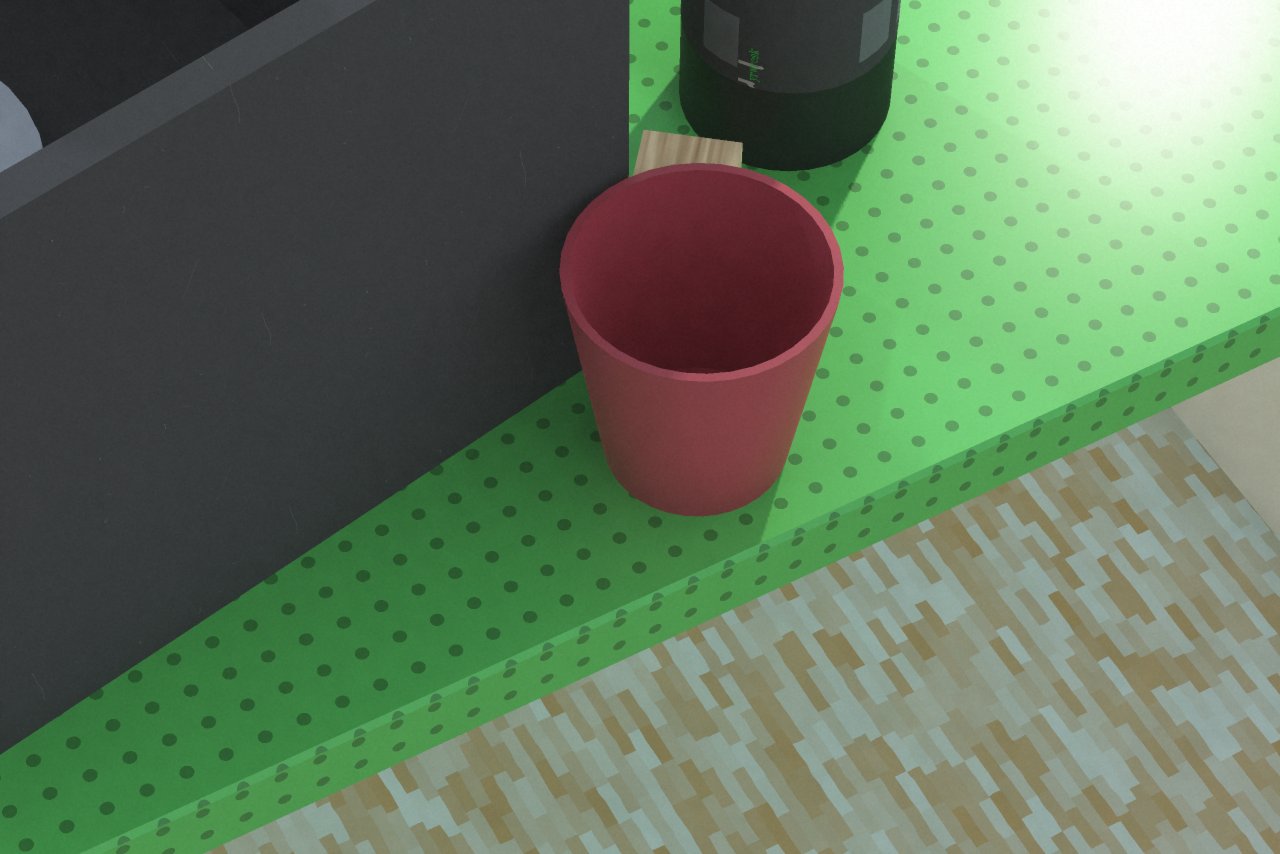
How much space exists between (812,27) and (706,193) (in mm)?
88

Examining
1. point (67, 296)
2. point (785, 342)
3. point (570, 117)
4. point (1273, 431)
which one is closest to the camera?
point (67, 296)

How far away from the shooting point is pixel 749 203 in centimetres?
99.8

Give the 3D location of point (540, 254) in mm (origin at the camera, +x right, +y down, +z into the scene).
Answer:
(-31, -54, 992)

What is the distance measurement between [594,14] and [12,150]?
263 mm

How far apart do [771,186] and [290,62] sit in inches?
7.81

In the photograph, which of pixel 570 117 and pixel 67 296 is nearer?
pixel 67 296

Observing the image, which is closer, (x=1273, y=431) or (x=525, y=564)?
(x=525, y=564)

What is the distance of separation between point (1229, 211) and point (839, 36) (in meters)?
0.155

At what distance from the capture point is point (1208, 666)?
73.96 inches

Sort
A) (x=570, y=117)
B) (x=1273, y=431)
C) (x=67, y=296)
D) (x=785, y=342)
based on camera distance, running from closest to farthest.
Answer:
(x=67, y=296) < (x=570, y=117) < (x=785, y=342) < (x=1273, y=431)

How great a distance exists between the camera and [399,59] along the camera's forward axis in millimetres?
877

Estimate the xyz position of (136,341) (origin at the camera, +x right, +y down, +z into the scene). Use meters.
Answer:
(-0.140, -0.024, 0.878)

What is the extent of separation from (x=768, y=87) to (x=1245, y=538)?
936mm

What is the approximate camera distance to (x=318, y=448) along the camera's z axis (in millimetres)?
977

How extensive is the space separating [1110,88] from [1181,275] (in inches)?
3.50

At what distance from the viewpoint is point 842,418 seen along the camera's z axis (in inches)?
41.13

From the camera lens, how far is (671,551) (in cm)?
101.2

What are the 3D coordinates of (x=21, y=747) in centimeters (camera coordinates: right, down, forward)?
(-18.9, 9.8, 96.7)

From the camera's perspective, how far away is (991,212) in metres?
1.099

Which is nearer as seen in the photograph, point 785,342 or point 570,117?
point 570,117

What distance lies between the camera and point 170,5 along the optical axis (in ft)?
3.783

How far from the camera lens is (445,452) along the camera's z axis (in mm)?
1030
